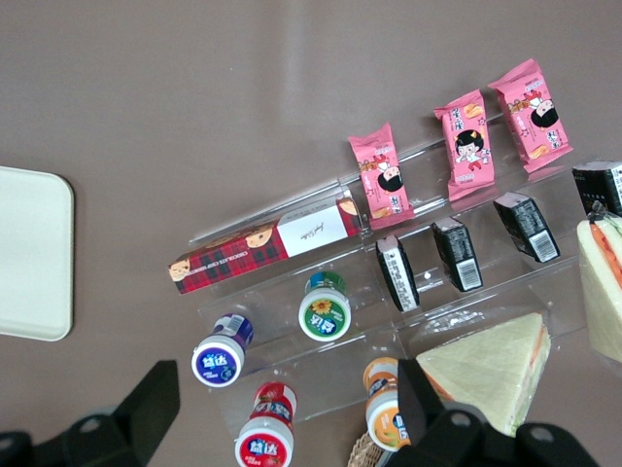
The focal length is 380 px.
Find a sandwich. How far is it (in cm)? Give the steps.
Position in the image: (599, 235)
Edges: (599, 220), (599, 351)
Size in the image = 351 - 220 = 131 px
Actual size ≈ 13.4 cm
Distance = focal length * actual size / size in the image = 380 * 13.4 / 131 = 38.9 cm
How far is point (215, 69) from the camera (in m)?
0.510
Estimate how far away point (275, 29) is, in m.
0.497
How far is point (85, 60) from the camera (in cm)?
51.6
